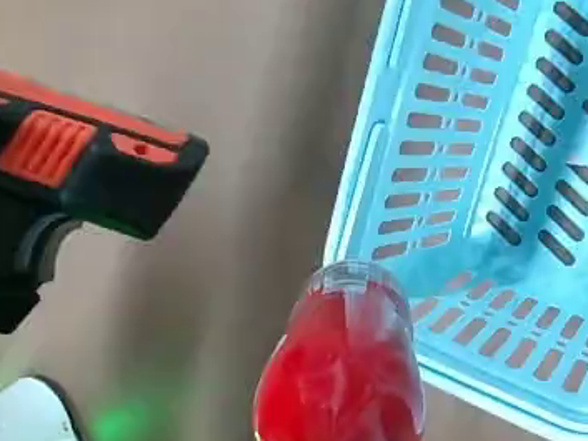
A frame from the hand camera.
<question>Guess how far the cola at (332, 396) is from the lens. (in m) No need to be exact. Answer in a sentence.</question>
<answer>Looking through the camera, the cola at (332, 396) is about 0.16 m away.</answer>
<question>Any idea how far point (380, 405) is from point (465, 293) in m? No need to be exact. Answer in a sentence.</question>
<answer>Measured point to point, point (380, 405) and point (465, 293) are 0.35 m apart.</answer>
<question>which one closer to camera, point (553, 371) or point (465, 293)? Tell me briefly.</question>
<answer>Depth-wise, of point (553, 371) and point (465, 293), the nearer is point (553, 371).</answer>
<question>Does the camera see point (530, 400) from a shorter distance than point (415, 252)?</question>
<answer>yes</answer>
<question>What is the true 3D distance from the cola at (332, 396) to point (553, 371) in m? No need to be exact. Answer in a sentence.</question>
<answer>distance from the cola at (332, 396) to point (553, 371) is roughly 0.29 m</answer>
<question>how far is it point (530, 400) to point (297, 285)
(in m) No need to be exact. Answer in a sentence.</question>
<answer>The vector from point (530, 400) to point (297, 285) has a length of 0.33 m.</answer>
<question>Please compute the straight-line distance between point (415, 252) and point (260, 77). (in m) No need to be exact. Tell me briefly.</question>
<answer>The straight-line distance between point (415, 252) and point (260, 77) is 0.27 m.</answer>
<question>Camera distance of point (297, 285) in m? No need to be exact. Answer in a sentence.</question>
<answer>From the look of it, point (297, 285) is 0.67 m from the camera.</answer>
